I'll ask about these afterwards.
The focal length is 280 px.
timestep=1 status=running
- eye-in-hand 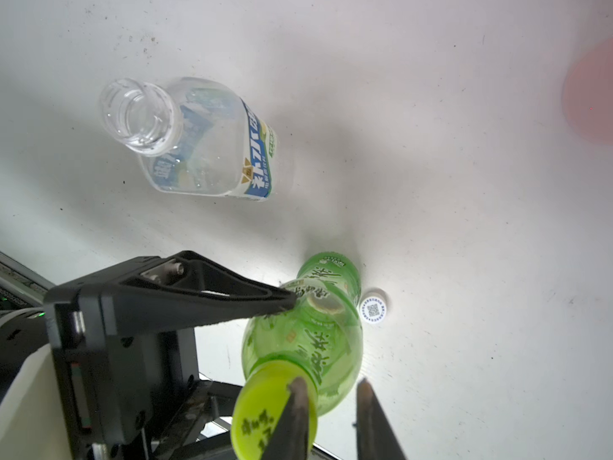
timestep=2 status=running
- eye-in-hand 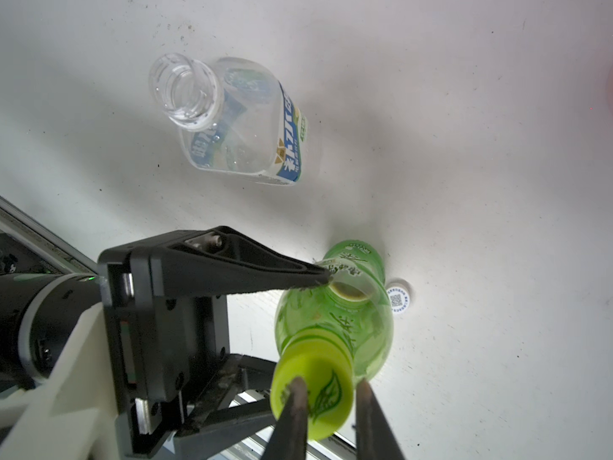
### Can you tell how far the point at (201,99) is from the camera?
140mm.

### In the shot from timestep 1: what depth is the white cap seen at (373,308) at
306mm.

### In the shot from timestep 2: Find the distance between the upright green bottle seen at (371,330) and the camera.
142mm.

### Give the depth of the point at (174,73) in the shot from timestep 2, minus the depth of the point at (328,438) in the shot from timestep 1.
-188mm.

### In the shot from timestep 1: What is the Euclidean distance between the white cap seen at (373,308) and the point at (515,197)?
182mm.

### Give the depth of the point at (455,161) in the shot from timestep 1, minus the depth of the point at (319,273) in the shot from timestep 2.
137mm.

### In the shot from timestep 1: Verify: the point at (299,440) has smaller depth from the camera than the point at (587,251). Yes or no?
Yes.

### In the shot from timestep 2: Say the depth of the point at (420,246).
296mm.

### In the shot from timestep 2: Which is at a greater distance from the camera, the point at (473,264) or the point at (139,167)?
The point at (139,167).

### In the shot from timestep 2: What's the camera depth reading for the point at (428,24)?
282mm.

